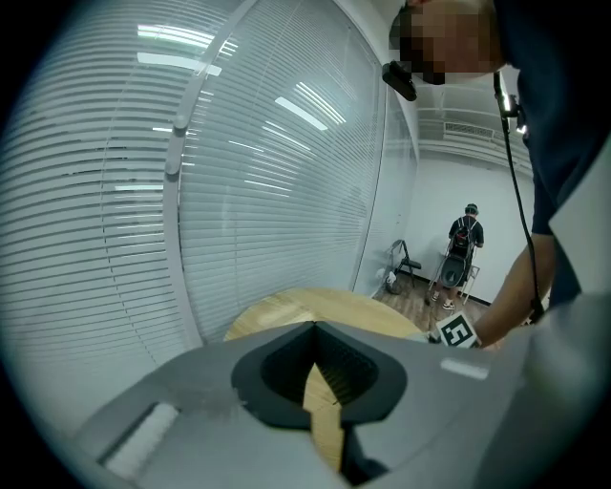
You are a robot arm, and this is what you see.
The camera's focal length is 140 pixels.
Prompt: the depth at the point at (275, 150)? Use a full sentence.
Response: The z-distance from the camera to the point at (275, 150) is 384 millimeters.

Prompt: How do the point at (289, 292) and the point at (187, 256) compare, which is closer to the camera? Use a full sentence.
Response: Of the point at (289, 292) and the point at (187, 256), the lower depth value goes to the point at (187, 256).

Prompt: What distance separates the point at (221, 319) from the camera? Tell me briefly.
Response: The depth of the point at (221, 319) is 404 millimeters.

Prompt: What's the depth of the point at (354, 168) in this frame? Use a full sentence.
Response: The distance between the lens and the point at (354, 168) is 714 millimeters.

Prompt: How far apart are the point at (354, 168) and the point at (221, 319) in real space, point to point? Use a full sentence.
Response: distance from the point at (354, 168) to the point at (221, 319) is roughly 912 millimeters

Prompt: 100 millimeters: is the point at (188, 340) farther than that from the camera?
Response: yes

